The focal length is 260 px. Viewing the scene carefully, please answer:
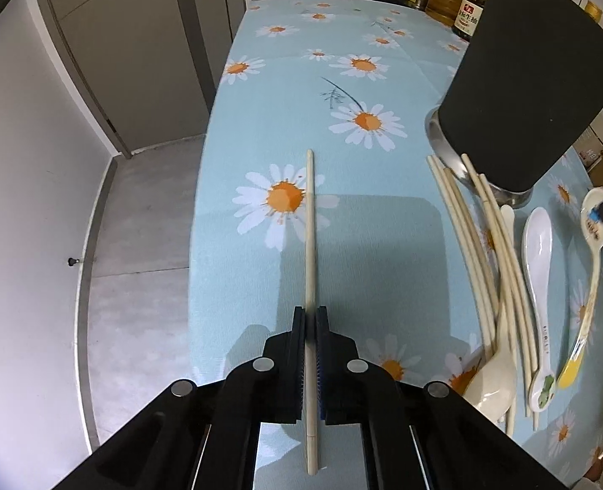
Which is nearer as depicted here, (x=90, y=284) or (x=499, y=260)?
(x=499, y=260)

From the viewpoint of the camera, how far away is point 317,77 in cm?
21.3

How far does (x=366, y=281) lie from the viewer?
0.446 ft

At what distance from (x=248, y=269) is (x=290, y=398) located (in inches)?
3.34

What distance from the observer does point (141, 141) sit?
4.138ft

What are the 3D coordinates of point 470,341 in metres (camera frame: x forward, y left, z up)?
(0.120, -0.097, -0.055)

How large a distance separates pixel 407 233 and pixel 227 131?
14.9 cm

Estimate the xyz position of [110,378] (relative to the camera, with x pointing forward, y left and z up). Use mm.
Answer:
(844, 895, -604)

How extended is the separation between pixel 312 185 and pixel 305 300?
2.81 inches

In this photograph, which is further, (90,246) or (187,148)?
(187,148)

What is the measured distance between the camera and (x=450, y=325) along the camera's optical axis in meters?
0.12

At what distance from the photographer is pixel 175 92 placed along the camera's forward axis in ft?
3.38

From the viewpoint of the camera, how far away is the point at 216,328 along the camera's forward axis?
126 millimetres

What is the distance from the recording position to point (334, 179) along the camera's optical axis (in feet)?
0.53

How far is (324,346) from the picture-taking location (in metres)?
0.09

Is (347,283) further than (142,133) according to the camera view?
No

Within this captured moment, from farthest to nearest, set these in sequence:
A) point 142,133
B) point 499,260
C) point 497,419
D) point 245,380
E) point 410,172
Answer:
point 142,133, point 410,172, point 499,260, point 497,419, point 245,380

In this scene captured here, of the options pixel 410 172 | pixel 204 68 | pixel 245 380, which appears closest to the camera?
pixel 245 380

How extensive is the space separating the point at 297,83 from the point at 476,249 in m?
0.20

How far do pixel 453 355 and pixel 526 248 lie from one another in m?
0.09

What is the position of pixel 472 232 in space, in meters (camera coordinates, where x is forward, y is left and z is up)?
(0.145, -0.113, 0.009)

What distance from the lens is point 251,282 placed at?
0.446 ft

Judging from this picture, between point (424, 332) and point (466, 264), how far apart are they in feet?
0.17
